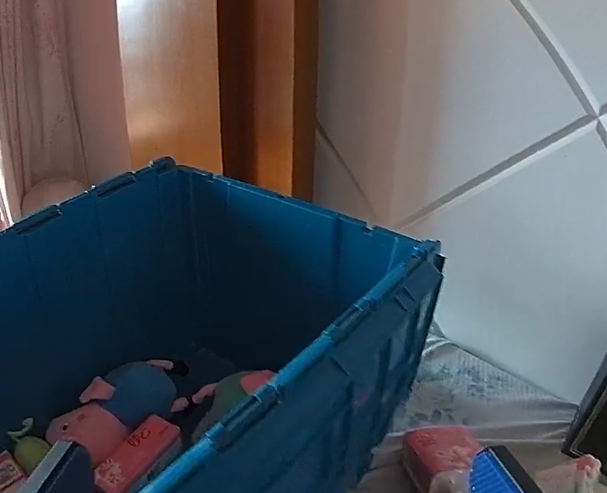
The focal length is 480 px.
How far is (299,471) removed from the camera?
0.31 m

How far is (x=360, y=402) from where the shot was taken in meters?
0.36

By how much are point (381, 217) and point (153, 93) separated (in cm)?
48.4

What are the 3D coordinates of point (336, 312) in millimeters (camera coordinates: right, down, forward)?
(39, 78, 571)

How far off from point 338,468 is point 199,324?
421mm

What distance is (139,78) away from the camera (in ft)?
2.87

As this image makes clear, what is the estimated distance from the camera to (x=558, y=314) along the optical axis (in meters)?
0.67

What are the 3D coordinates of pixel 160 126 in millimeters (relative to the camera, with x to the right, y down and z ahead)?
(-271, -239, 890)

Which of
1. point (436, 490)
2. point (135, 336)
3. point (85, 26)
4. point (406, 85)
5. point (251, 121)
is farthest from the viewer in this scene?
point (85, 26)

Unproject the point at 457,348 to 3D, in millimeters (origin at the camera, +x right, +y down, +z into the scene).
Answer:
(267, 171, 792)

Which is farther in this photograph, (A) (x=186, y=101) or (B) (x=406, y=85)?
(A) (x=186, y=101)

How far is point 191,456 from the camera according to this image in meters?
0.24

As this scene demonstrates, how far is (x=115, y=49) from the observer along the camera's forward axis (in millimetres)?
1204

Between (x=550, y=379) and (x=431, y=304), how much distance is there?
15.83 inches

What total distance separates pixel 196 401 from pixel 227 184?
0.29 meters

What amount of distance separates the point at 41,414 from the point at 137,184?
0.33 m

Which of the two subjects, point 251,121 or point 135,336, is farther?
point 251,121

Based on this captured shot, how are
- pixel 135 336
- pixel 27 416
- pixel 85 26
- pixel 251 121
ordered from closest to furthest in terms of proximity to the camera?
pixel 27 416 → pixel 135 336 → pixel 251 121 → pixel 85 26

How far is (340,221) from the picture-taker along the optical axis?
20.68 inches

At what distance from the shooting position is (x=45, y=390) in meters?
0.54

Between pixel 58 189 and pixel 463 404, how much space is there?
1.26 m

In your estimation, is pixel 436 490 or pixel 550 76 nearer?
pixel 436 490

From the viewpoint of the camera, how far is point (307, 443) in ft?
1.00
